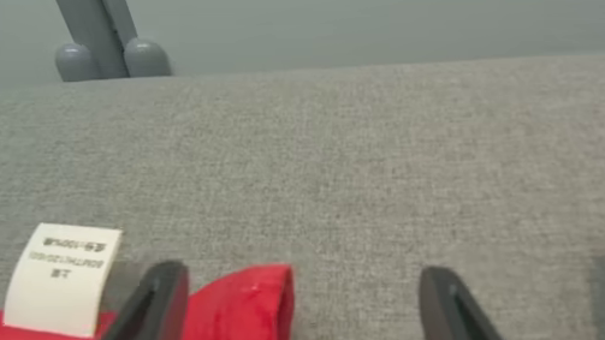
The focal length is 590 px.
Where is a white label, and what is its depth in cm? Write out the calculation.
Pixel: (63, 281)
Edges: (45, 330), (75, 226)
Apparent size = sqrt((75 - 45)^2 + (330 - 226)^2) = 108 px
True size: about 2.9 cm
Distance from the camera = focal length * true size / apparent size = 590 * 2.9 / 108 = 15.8 cm
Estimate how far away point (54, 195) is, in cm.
20.8
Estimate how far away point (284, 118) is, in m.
0.238
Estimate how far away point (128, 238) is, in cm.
18.8
